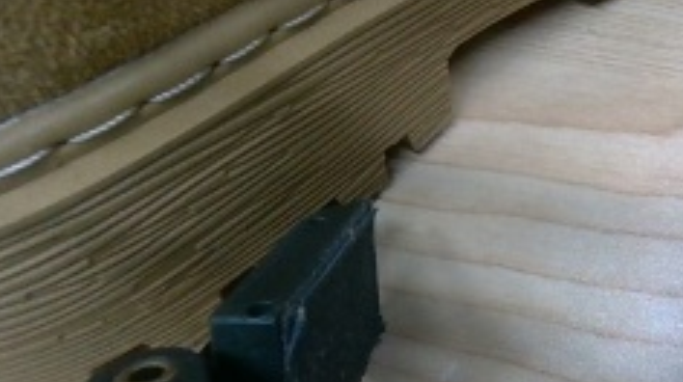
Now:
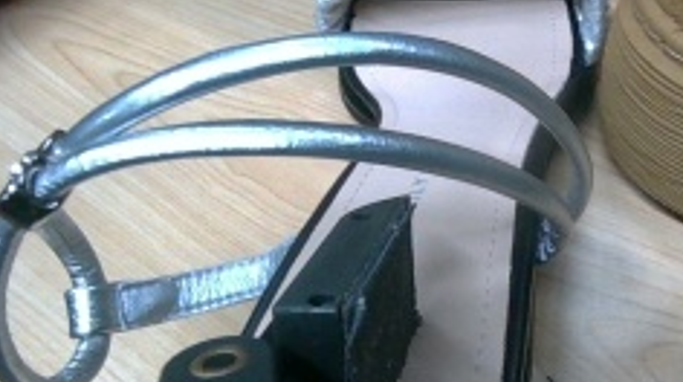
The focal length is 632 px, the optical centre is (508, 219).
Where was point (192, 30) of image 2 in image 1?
out of view
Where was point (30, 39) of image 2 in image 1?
out of view
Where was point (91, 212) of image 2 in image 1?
out of view
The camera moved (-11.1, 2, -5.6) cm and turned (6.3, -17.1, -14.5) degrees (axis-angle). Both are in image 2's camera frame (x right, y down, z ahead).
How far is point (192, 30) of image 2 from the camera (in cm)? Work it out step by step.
In image 1: out of view, so can't triangulate
Depth ≈ 26.5 cm
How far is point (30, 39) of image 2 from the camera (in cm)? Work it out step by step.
In image 1: out of view, so can't triangulate
Depth ≈ 27.5 cm
